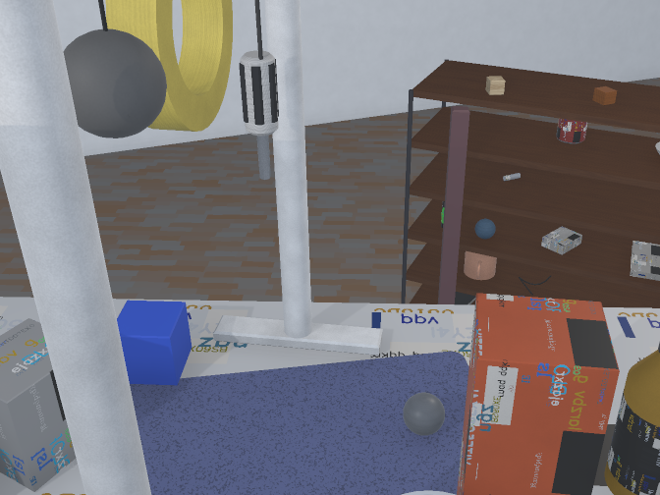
Prompt: How far does the camera sit from the screwdriver seen at [259, 102]?
a) 1.01 metres b) 1.92 metres c) 0.53 metres
Response: c

Prompt: Please report the distance between the lens and the surface at [317, 290].
a) 2.39 metres b) 4.57 metres
Response: a

Prompt: How long would a straight line from the surface at [642, 294] to the ball seen at [423, 413] be?
a) 0.44 metres b) 0.85 metres c) 1.67 metres
Response: c

Prompt: How far from the screwdriver seen at [259, 102] is the box seen at [13, 407]?
a) 0.42 metres b) 0.18 metres c) 0.27 metres
Response: c

Prompt: Could you estimate how far the ball seen at [423, 413] is from the camera?
a) 0.30 metres b) 0.16 metres c) 0.59 metres d) 1.16 metres
Response: c

Prompt: What's the range from the camera to the box seen at [13, 407]?
a) 0.85 metres b) 0.21 metres c) 0.53 metres d) 0.34 metres
Response: c

